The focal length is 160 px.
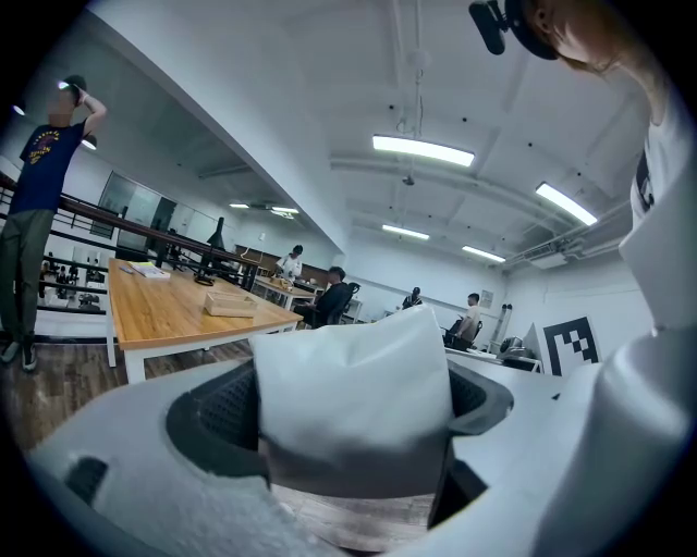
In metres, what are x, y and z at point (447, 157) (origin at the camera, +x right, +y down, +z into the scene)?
(1.182, -1.432, 1.521)

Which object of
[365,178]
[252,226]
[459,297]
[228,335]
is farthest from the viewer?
[252,226]

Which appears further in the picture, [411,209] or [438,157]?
[411,209]

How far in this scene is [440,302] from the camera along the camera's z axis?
188.78 inches

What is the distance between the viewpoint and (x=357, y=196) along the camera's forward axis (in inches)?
164.48

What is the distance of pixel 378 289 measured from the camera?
5267mm

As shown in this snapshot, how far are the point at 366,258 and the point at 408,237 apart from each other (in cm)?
154.6

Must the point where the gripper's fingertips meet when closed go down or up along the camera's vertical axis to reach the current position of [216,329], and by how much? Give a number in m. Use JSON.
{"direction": "down", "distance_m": 0.138}

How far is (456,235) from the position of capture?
3966 millimetres

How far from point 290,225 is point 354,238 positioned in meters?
2.658

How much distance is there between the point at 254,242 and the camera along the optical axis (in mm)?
6380

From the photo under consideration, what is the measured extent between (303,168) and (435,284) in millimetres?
4785

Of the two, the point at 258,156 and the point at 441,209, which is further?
the point at 441,209

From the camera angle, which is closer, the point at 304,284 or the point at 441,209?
the point at 441,209

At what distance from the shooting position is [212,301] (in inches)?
22.70

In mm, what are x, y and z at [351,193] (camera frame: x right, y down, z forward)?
(107, -2249, 4092)

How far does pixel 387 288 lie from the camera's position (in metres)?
5.216

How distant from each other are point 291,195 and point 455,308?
17.756 ft

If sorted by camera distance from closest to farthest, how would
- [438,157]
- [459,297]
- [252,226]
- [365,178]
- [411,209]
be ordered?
[438,157], [365,178], [411,209], [459,297], [252,226]

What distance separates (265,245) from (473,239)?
7.301m

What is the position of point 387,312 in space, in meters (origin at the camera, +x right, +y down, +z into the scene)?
(1.274, 1.122, 5.120)

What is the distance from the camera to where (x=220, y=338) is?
519 millimetres

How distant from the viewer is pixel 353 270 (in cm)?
551.8

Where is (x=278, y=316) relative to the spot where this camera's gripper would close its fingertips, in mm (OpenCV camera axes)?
(-435, 185, 858)

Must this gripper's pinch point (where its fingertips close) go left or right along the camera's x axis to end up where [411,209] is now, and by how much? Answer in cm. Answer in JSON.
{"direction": "right", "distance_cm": 167.2}

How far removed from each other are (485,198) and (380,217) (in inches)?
104.11

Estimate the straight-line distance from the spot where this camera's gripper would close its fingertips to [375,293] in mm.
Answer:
5262
